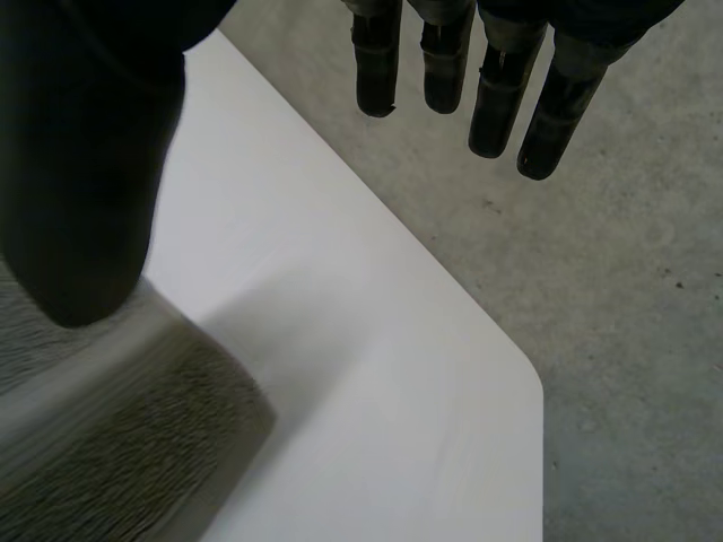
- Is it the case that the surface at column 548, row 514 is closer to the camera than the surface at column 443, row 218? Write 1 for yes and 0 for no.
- 0
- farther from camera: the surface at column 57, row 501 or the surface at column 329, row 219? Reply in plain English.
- The surface at column 329, row 219 is the farther one.
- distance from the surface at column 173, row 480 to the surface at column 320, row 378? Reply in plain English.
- It comes to 131 millimetres.
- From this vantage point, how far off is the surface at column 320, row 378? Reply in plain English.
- The depth is 331 millimetres.
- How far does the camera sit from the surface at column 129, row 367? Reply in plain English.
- Around 240 millimetres.
